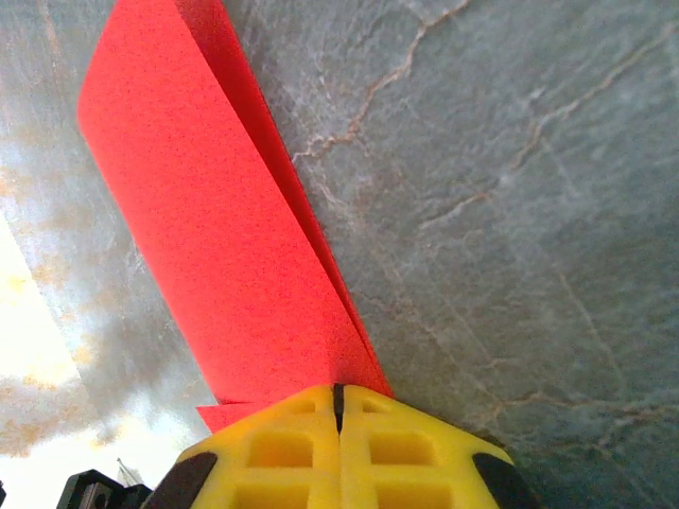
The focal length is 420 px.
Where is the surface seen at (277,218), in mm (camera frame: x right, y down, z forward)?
(-14, -7, 87)

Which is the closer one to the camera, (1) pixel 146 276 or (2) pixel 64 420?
(1) pixel 146 276

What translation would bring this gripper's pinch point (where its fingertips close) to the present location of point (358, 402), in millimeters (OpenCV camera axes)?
(2, -6, -13)

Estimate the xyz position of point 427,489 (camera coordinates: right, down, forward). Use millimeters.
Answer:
(12, 34, 58)

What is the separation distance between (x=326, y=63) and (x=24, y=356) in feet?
2.482

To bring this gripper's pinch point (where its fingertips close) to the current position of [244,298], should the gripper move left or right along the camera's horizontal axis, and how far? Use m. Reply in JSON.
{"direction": "left", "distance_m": 0.027}

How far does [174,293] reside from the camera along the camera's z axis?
0.481ft

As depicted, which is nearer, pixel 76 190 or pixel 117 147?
pixel 117 147

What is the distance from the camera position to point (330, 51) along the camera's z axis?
0.205ft

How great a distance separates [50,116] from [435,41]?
0.691 ft

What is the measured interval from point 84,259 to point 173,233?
17.2cm

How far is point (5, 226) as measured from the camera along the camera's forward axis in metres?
0.588

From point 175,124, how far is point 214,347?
0.072 m

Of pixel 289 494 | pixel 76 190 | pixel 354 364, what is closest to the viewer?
pixel 289 494

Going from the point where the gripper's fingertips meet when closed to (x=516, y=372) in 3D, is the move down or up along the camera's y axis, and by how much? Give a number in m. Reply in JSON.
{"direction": "up", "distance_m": 0.018}

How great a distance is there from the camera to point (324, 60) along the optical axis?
6.4 centimetres

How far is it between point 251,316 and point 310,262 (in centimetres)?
3.6

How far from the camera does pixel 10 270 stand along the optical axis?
0.612 metres

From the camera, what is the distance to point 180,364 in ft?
0.607

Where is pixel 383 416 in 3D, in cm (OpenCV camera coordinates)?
(0.7, 3.0, 7.5)

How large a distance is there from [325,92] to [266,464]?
6.4 centimetres

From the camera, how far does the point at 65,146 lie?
0.638 feet

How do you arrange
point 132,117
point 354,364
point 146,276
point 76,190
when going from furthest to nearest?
point 76,190 > point 146,276 > point 132,117 > point 354,364

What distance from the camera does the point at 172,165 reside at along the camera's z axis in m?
0.112

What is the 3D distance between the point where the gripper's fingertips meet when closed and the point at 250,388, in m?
0.047

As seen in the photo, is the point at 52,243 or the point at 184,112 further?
the point at 52,243

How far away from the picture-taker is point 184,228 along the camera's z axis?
0.121 m
